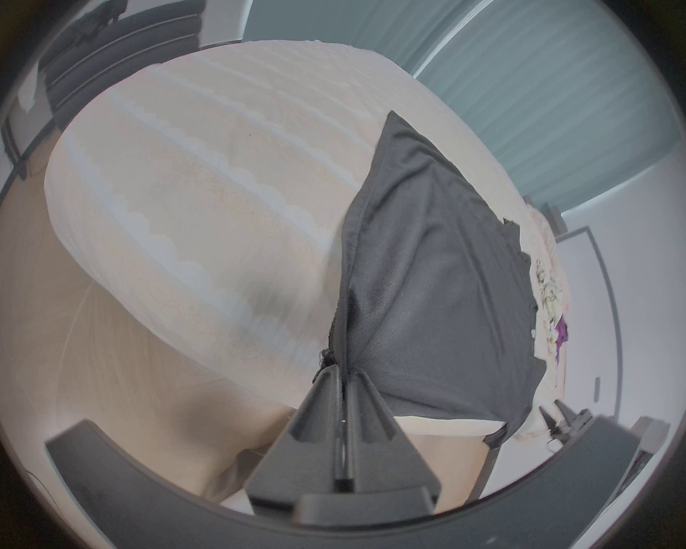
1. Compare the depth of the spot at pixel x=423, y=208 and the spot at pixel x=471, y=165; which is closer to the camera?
The spot at pixel x=423, y=208
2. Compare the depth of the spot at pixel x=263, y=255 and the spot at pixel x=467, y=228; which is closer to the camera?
The spot at pixel x=263, y=255
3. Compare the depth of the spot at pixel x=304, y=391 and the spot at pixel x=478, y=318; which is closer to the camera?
The spot at pixel x=304, y=391
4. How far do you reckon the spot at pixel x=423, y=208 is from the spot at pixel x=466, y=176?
About 31.3cm
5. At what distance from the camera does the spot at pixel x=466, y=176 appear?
About 36.1cm
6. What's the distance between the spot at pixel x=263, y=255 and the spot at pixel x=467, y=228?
About 27.2cm
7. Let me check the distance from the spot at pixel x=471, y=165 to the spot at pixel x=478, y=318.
About 49.5cm
